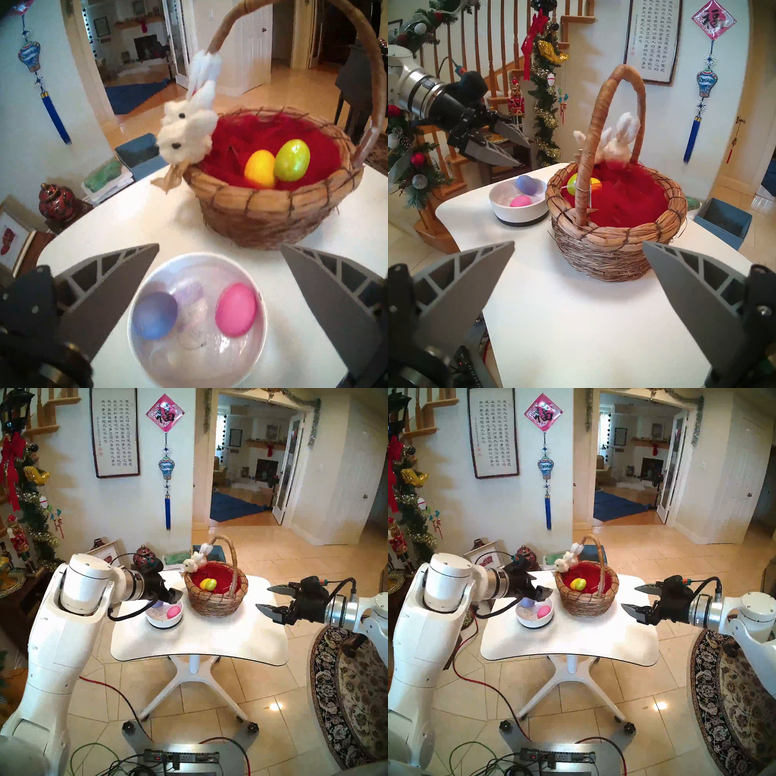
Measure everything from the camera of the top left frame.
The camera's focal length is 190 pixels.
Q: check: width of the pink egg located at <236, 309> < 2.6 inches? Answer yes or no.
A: yes
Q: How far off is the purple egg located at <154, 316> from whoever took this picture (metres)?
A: From the lens, the purple egg located at <154, 316> is about 0.165 metres away.
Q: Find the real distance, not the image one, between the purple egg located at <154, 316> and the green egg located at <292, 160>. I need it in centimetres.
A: The estimated distance from the green egg located at <292, 160> to the purple egg located at <154, 316> is 20.0 centimetres.
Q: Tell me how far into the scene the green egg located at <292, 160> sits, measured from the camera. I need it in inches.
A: The green egg located at <292, 160> lies at roughly 7.3 inches from the camera.
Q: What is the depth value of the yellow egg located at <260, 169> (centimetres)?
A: In camera coordinates, the yellow egg located at <260, 169> has a depth of 20.9 centimetres.
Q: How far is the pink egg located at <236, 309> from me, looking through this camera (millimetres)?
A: Seen from the camera, the pink egg located at <236, 309> lies at a depth of 171 millimetres.
